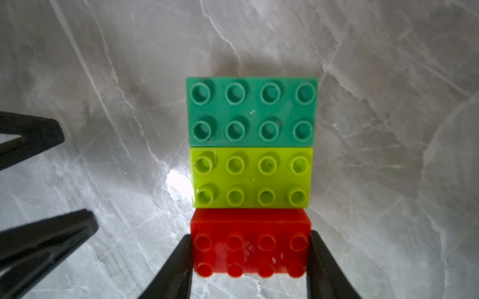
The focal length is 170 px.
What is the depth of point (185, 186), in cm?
13.1
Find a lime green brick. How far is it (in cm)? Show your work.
Location: (250, 178)
Endpoints: (191, 177), (310, 177)
Size in pixels = 310 - 191 = 119 px
True size ~ 6.1 cm
Distance from the camera = focal length * true size / size in pixels = 170 * 6.1 / 119 = 8.7 cm
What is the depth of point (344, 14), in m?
0.11
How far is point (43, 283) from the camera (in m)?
0.15
